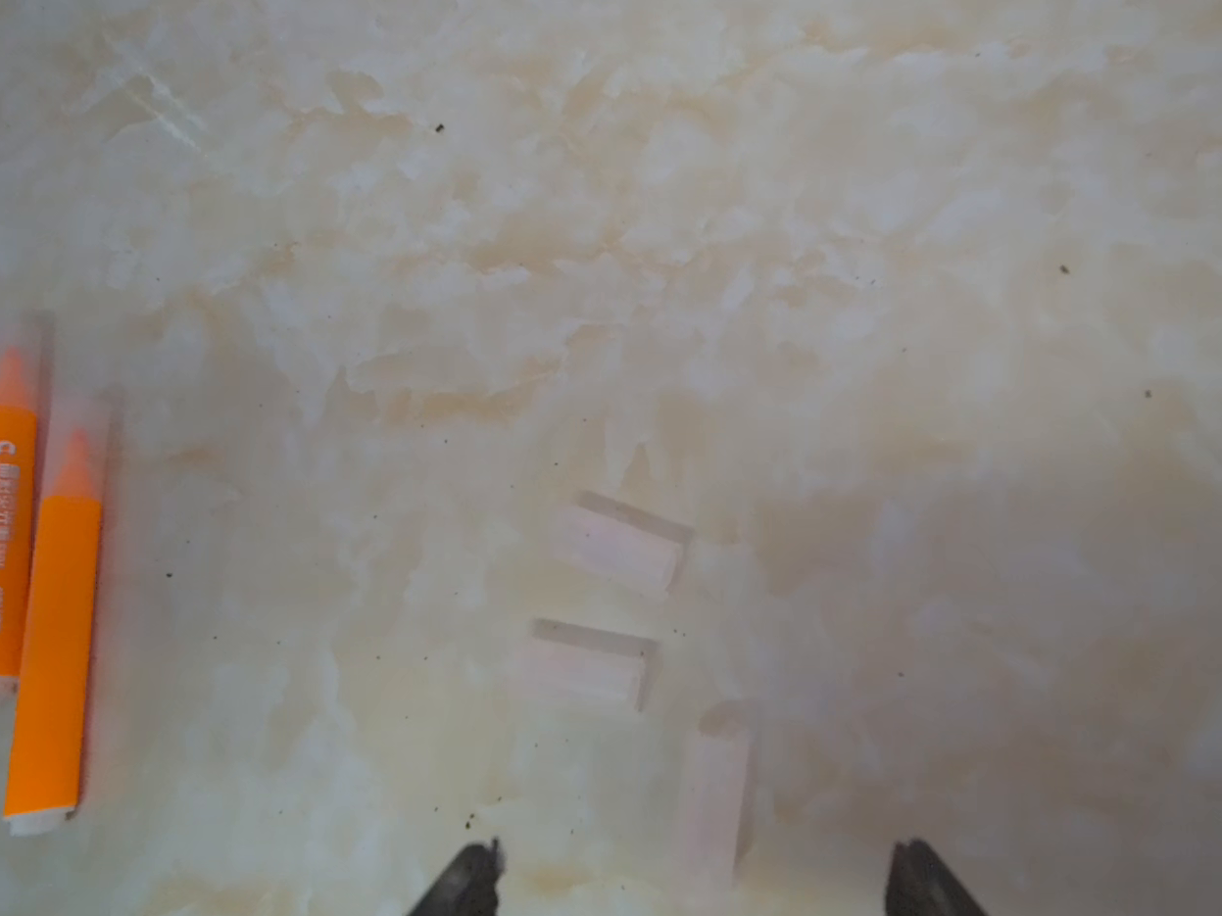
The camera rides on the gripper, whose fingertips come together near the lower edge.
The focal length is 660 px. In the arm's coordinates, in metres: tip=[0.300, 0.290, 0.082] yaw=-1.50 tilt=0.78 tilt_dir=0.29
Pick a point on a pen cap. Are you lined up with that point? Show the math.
Pen cap: at (712, 790)
Going straight down, the gripper lands at: (753, 815)
Offset right in the picture: about -0.011 m
Offset up in the picture: about 0.006 m
Picture right, in the arm's axes = (cos(yaw), sin(yaw)) = (cos(-1.50), sin(-1.50)) = (0.071, -0.997)
Picture up, in the arm's axes = (-sin(yaw), cos(yaw)) = (0.997, 0.071)
Move = offset right * picture right + offset up * picture up = -0.011 * (0.071, -0.997) + 0.006 * (0.997, 0.071) = (0.005, 0.011) m
New position = tip + move = (0.300, 0.290) + (0.005, 0.011) = (0.305, 0.301) m
Distance to move = sqrt(0.005^2 + 0.011^2) = 0.012 m
Lined up (within 0.02 m)? 0.012 < 0.02, so yes
